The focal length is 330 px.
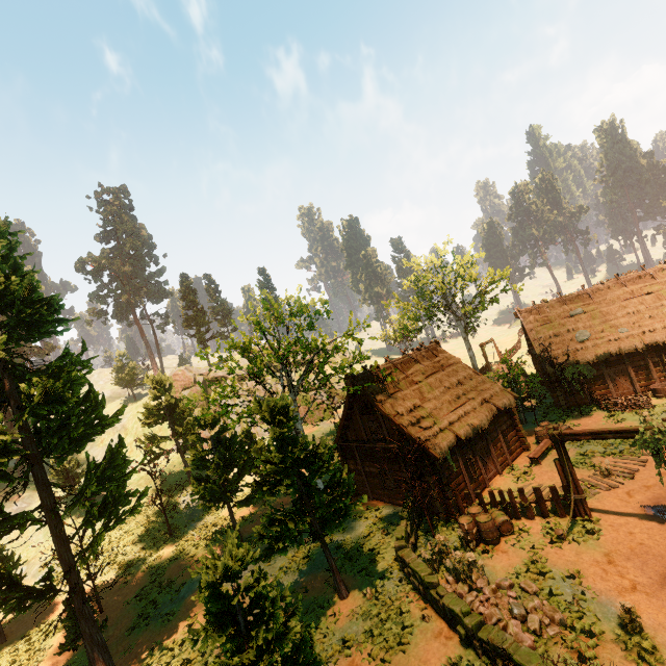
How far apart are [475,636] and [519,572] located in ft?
11.4

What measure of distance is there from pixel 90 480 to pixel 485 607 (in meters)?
16.5

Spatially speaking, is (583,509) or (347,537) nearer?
(583,509)

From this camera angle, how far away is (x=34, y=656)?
59.7 feet

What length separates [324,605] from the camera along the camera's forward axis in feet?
44.8

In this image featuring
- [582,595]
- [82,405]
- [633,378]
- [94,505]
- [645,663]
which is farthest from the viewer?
[633,378]

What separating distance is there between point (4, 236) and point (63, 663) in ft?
72.4

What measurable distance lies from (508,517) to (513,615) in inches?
179

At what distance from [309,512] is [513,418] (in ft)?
46.5

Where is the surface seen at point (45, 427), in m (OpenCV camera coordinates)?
(-15.62, 5.11, 18.08)

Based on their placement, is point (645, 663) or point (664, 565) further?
point (664, 565)

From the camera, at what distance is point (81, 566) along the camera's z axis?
1382 centimetres

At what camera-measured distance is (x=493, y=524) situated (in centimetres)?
1363

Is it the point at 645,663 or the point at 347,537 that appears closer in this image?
the point at 645,663

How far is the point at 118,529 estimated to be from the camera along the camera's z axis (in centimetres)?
2844

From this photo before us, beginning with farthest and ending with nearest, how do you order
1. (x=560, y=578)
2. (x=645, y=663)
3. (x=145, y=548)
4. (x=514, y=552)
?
(x=145, y=548), (x=514, y=552), (x=560, y=578), (x=645, y=663)

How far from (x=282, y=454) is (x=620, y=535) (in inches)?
508

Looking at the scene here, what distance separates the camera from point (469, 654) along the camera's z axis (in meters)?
9.65

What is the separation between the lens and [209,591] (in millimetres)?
7516

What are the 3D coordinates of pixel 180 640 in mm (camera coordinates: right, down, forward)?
(-6982, 14082, 15250)

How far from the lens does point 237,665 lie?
23.2 ft

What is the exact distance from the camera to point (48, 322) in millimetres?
16328

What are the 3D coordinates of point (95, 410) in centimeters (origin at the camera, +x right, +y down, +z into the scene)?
(-1130, 368, 1583)
